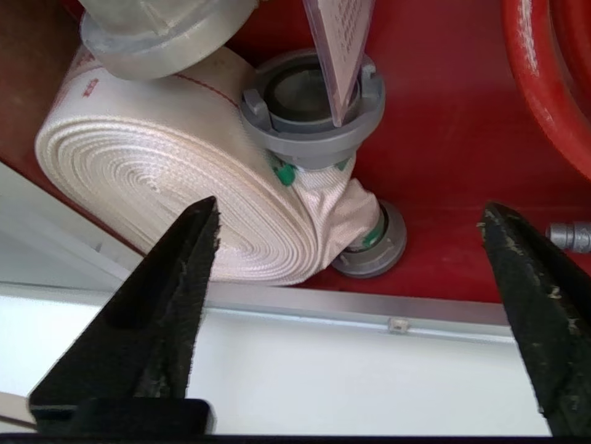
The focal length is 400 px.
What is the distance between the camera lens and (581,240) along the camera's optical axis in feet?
1.267

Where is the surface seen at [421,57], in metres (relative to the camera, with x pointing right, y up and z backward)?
(0.103, 0.135, -0.320)

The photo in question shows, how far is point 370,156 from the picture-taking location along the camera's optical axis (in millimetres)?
449

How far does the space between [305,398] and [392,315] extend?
136 mm

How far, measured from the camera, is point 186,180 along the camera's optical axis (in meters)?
0.318

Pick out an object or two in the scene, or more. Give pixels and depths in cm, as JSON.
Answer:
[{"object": "grey hose coupling", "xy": [312, 111], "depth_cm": 29.3}]

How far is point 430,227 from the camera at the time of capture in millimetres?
495

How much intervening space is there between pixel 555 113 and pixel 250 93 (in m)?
0.205

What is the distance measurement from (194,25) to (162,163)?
0.129 metres

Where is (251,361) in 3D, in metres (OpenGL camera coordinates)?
(-0.051, -0.165, -0.480)

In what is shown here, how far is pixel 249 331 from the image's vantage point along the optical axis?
49.1 cm

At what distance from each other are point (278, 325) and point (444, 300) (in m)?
0.194

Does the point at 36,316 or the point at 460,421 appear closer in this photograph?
the point at 460,421

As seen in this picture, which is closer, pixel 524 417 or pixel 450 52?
pixel 450 52

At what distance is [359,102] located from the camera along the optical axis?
0.937ft

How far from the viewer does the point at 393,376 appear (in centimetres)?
42.0

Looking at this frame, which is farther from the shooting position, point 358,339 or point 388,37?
point 358,339

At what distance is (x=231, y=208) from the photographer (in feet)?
1.118
